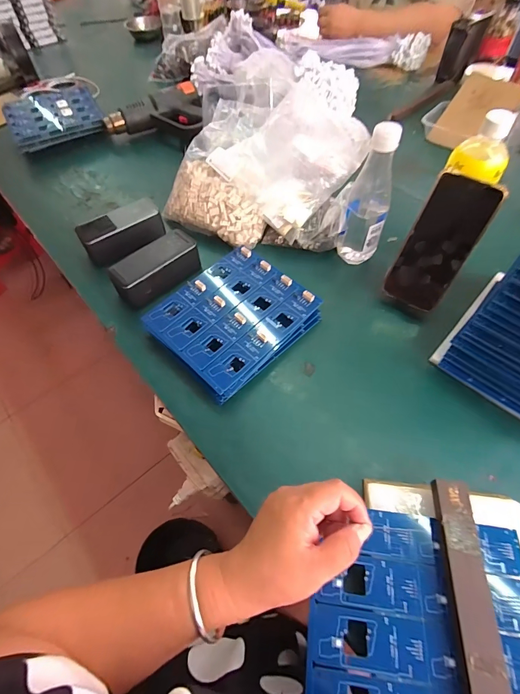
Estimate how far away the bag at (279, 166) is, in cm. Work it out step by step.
Endpoints: (302, 81), (242, 246)
True size ≈ 31.9 cm
Size in pixels = √((302 − 242)² + (246 − 81)²) = 176 px
Focal length ≈ 340 px
Depth = focal length × true size / size in pixels = 340 × 31.9 / 176 = 61.6 cm
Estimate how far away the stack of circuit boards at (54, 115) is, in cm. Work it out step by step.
Endpoints: (9, 130), (97, 103)
True size ≈ 21.5 cm
Size in pixels = √((97 − 9)² + (130 − 103)²) = 92 px
Depth = focal length × true size / size in pixels = 340 × 21.5 / 92 = 79.5 cm
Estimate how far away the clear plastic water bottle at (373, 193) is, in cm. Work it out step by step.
Endpoints: (390, 121), (351, 265)
True size ≈ 21.3 cm
Size in pixels = √((390 − 351)² + (265 − 121)²) = 149 px
Depth = focal length × true size / size in pixels = 340 × 21.3 / 149 = 48.6 cm
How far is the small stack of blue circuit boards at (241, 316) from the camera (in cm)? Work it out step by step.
Endpoints: (183, 363), (285, 275)
True size ≈ 19.1 cm
Size in pixels = √((285 − 183)² + (363 − 275)²) = 135 px
Depth = focal length × true size / size in pixels = 340 × 19.1 / 135 = 48.1 cm
